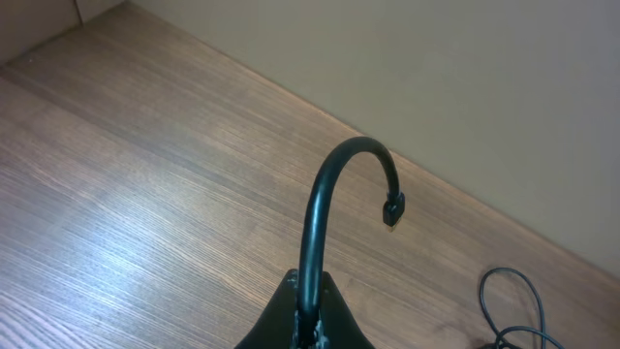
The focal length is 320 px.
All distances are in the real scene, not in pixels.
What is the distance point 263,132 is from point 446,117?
1.050 ft

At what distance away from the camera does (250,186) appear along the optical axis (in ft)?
1.657

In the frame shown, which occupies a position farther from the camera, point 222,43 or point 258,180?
point 222,43

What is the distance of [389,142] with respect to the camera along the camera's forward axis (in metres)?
0.634

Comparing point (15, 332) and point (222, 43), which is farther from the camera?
point (222, 43)

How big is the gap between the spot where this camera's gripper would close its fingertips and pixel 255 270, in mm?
368

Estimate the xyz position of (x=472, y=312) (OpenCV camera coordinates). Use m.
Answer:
(0.264, 0.224, 0.509)

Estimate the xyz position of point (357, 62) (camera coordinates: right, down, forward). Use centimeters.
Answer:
(8.0, -19.2, 53.3)

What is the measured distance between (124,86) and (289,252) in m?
0.394

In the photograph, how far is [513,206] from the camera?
62.1 cm

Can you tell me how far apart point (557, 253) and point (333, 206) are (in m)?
0.485

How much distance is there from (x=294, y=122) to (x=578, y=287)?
637mm

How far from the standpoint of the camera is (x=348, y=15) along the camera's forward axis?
0.480m

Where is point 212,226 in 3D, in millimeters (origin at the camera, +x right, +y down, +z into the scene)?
(-142, 74, 455)

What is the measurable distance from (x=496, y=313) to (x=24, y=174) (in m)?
0.739

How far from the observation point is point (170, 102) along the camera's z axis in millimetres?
541

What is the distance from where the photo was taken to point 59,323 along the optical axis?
1.147ft

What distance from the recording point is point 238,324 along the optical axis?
40.2 cm

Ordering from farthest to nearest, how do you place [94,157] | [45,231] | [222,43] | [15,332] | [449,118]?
[222,43], [449,118], [94,157], [45,231], [15,332]

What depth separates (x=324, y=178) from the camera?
90 millimetres

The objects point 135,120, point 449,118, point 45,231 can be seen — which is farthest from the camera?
point 449,118

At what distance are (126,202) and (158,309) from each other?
15.5cm

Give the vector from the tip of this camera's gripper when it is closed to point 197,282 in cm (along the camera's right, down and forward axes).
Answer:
(-14.8, 10.7, 31.6)

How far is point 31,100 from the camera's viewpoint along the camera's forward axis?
0.470 metres

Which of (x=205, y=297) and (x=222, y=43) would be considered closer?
(x=205, y=297)

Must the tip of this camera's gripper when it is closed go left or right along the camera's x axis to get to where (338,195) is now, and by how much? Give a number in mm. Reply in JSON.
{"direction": "right", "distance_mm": 49}

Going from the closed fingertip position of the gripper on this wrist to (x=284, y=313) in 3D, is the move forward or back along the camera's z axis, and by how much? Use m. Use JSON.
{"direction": "back", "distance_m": 0.029}
